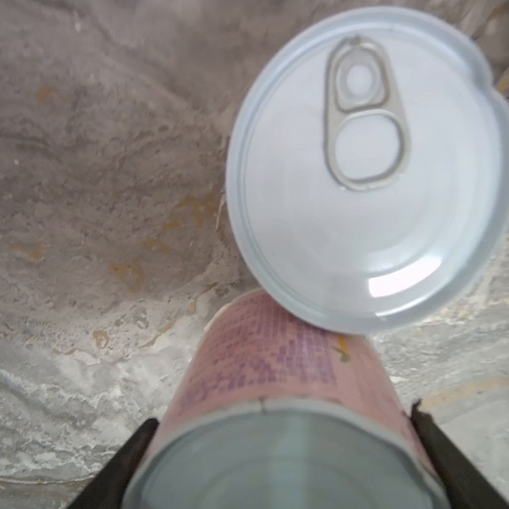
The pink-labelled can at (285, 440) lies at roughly 6.3 cm from the camera.
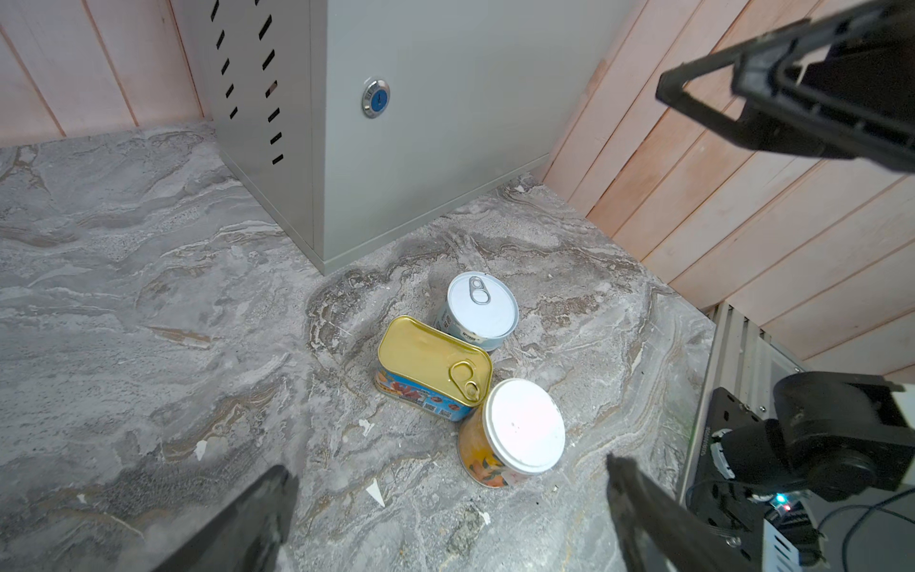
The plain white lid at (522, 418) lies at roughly 24.5 cm from the camera.
